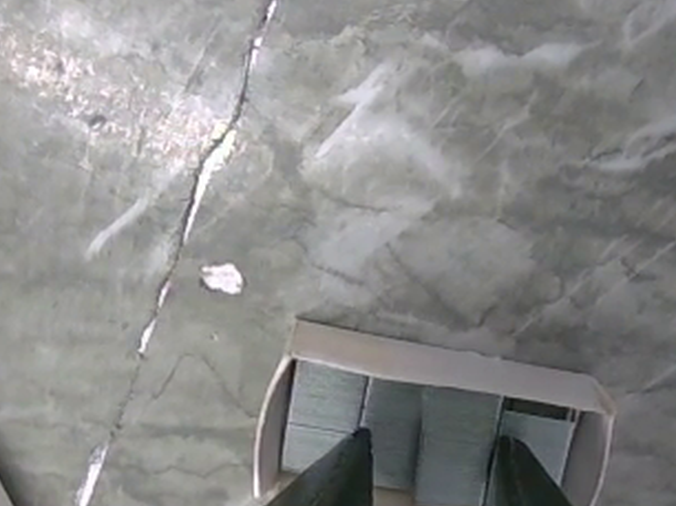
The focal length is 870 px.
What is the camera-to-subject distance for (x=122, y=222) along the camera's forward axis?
5.98 inches

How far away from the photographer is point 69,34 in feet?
0.465

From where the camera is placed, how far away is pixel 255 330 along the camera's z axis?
15.6 cm

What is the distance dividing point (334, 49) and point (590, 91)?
0.131 ft

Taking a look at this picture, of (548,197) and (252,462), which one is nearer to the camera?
(548,197)

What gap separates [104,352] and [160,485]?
0.096ft

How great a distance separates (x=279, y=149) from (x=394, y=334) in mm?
37

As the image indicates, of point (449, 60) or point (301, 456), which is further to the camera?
point (301, 456)

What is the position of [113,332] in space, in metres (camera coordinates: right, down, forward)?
(-0.039, 0.014, 0.159)

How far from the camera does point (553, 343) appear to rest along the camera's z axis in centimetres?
15.1

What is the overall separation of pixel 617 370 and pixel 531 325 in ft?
0.060

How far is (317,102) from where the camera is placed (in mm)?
141

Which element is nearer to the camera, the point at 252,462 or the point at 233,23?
the point at 233,23

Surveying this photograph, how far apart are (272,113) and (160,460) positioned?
2.79 inches

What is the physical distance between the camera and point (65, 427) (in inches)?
6.61

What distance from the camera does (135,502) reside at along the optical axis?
17.3cm

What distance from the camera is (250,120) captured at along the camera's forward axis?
14.3cm

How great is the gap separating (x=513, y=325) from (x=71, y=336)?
0.257 feet

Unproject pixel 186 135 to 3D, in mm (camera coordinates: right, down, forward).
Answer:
(-24, -18, 145)

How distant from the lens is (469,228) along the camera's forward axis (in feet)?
0.476

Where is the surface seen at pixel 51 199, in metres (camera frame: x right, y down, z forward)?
(-0.046, -0.008, 0.152)
